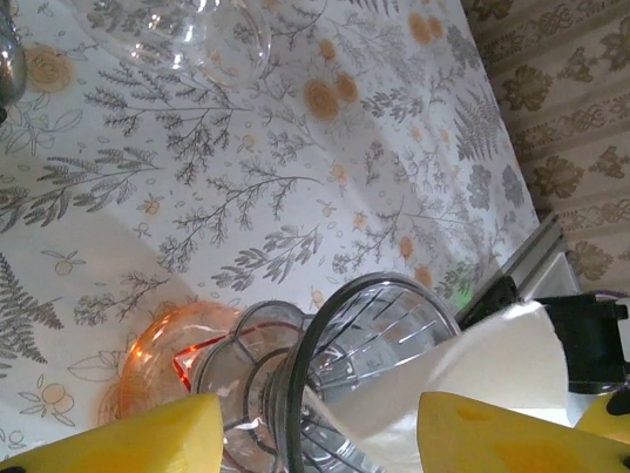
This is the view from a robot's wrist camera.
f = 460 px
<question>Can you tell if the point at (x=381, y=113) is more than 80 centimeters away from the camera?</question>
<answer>No</answer>
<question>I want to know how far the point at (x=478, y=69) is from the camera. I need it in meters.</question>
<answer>I'd say 0.629 meters.</answer>
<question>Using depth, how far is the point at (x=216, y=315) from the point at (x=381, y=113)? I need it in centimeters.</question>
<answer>About 27.6 centimeters.</answer>
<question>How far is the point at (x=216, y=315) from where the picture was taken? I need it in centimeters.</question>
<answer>It's roughly 30.5 centimeters from the lens.</answer>
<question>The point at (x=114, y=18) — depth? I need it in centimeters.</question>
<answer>The point at (x=114, y=18) sits about 29.7 centimeters away.</answer>
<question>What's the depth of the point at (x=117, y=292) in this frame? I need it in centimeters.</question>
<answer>About 26.8 centimeters from the camera.</answer>
